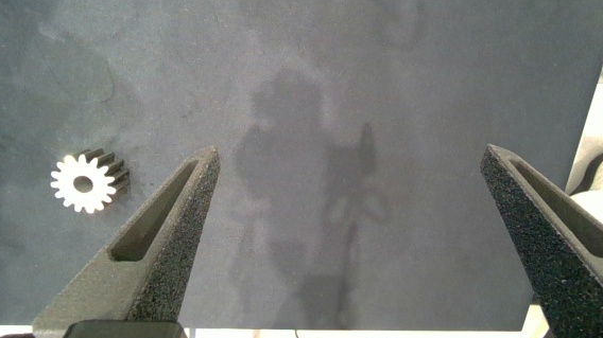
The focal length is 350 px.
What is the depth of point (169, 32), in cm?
29.1
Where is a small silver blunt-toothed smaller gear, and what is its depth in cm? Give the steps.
Pixel: (91, 177)
Opposite edges: (71, 155), (107, 203)
Span in the image = sqrt((107 - 71)**2 + (203 - 155)**2) = 60 px
Actual span ~ 4.8 cm
Depth = focal length * actual span / span in the image = 350 * 4.8 / 60 = 28.0 cm
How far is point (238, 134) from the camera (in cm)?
31.9
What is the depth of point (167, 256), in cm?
8.2
